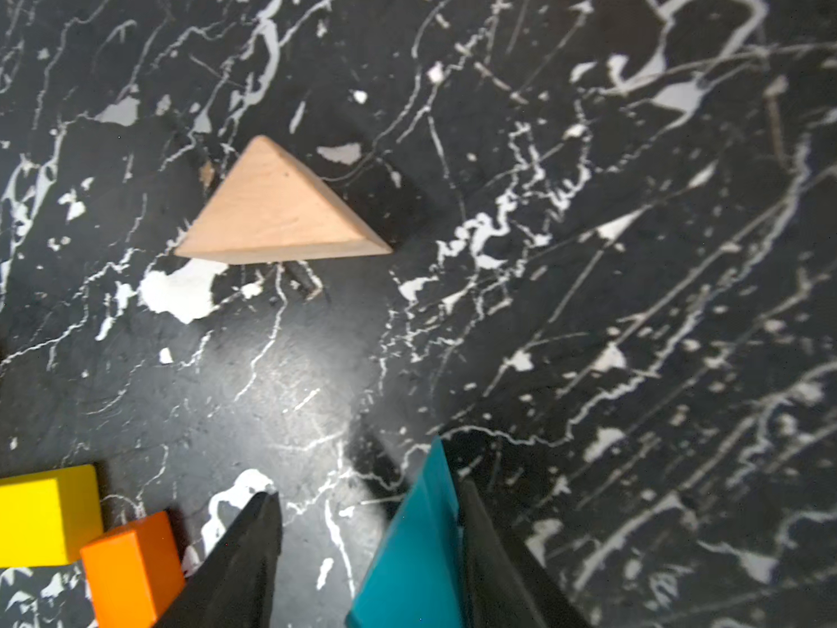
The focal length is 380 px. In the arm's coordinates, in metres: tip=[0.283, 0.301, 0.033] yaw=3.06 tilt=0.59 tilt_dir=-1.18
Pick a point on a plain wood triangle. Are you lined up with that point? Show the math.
Plain wood triangle: at (278, 205)
Spot straight below the gripper: (393, 476)
Offset right in the picture: about -0.023 m
Offset up in the picture: about 0.071 m
Picture right, in the arm's axes = (cos(yaw), sin(yaw)) = (cos(3.06), sin(3.06)) = (-0.997, 0.082)
Picture up, in the arm's axes = (-sin(yaw), cos(yaw)) = (-0.082, -0.997)
Move = offset right * picture right + offset up * picture up = -0.023 * (-0.997, 0.082) + 0.071 * (-0.082, -0.997) = (0.017, -0.073) m
Target = tip + move = (0.283, 0.301) + (0.017, -0.073) = (0.300, 0.228) m
Distance to move = sqrt(0.017^2 + (-0.073)^2) = 0.075 m
Lined up (within 0.02 m)? 0.075 >= 0.02, so no
